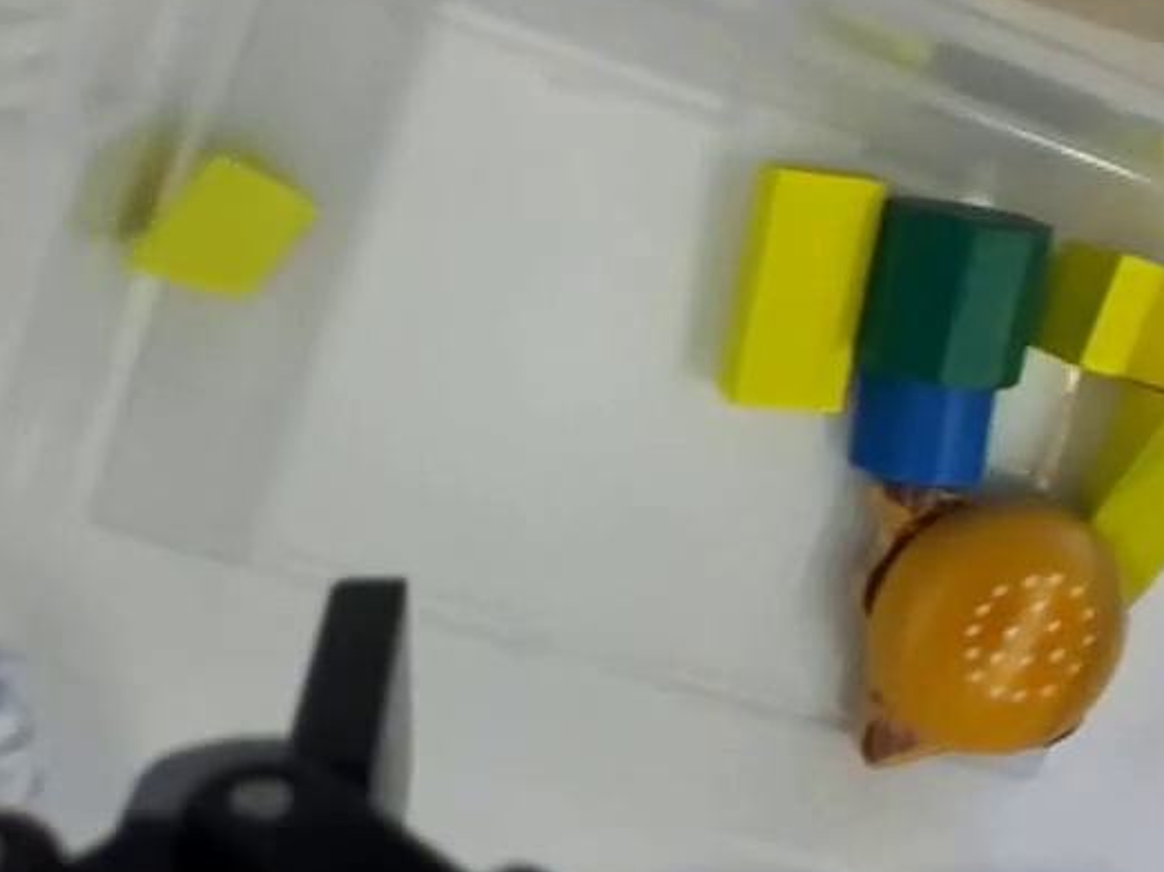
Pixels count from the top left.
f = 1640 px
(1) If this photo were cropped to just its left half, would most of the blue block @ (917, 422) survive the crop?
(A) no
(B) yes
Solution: (A)
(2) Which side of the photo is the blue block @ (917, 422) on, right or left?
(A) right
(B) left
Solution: (A)
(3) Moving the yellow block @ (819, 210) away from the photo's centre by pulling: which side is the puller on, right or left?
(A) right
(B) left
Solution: (A)
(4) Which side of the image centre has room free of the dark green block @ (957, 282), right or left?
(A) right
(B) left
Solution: (B)
